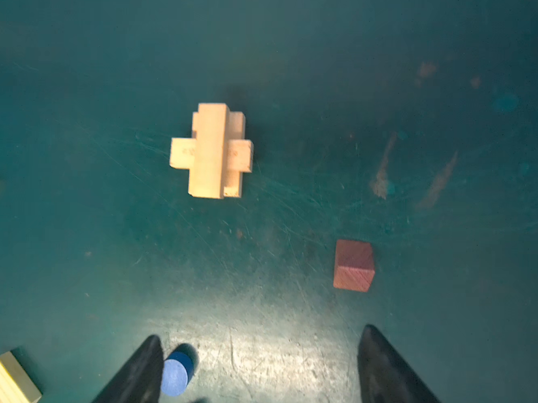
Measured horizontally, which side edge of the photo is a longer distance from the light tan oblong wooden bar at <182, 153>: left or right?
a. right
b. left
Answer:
a
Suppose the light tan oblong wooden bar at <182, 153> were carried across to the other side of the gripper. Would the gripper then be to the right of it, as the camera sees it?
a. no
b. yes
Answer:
a
